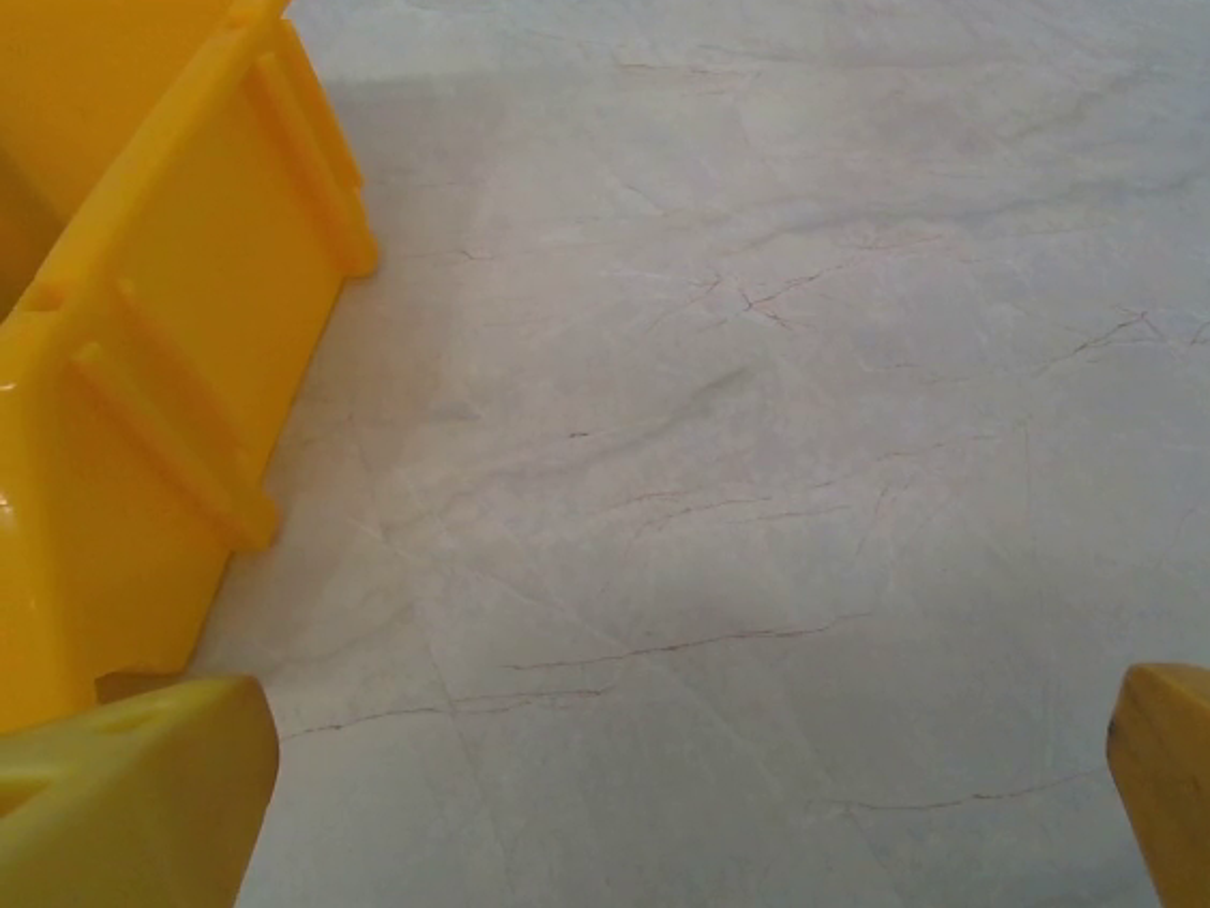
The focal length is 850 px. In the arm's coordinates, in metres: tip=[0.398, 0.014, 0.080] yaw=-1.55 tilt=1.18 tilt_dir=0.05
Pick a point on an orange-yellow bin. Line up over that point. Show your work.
Orange-yellow bin: pixel (129, 312)
Where the gripper would land: (717, 864)
Error right in the picture ≈ -0.097 m
Error up in the picture ≈ 0.073 m
Picture right, in the arm's axes = (cos(yaw), sin(yaw)) = (cos(-1.55), sin(-1.55)) = (0.021, -1.000)
Picture up, in the arm's axes = (-sin(yaw), cos(yaw)) = (1.000, 0.021)
Move = error right × picture right + error up × picture up = -0.097 × (0.021, -1.000) + 0.073 × (1.000, 0.021) = (0.071, 0.099) m
Target = tip + move = (0.398, 0.014) + (0.071, 0.099) = (0.469, 0.113) m
Length of the move = √(0.071² + 0.099²) = 0.122 m
Already lined up (within 0.02 m)? 0.122 ≥ 0.02, so no
